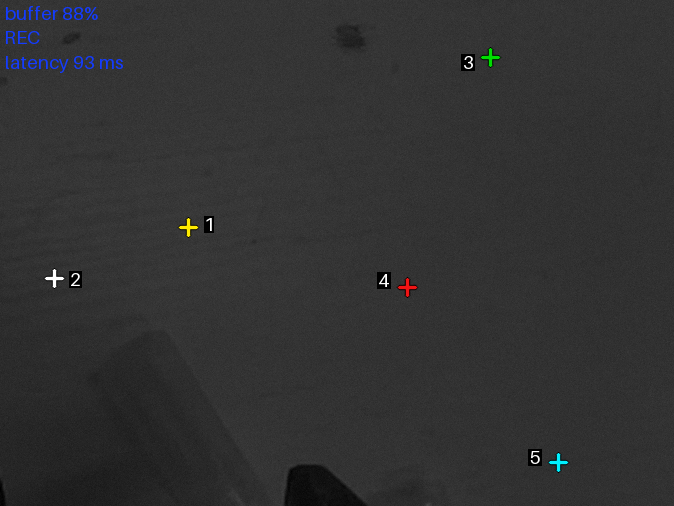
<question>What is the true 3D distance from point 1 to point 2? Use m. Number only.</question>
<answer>0.027</answer>
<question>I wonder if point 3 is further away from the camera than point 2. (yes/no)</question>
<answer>Yes.</answer>
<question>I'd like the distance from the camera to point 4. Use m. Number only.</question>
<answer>0.201</answer>
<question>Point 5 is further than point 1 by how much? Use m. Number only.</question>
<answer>0.035</answer>
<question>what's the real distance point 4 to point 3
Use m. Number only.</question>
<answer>0.051</answer>
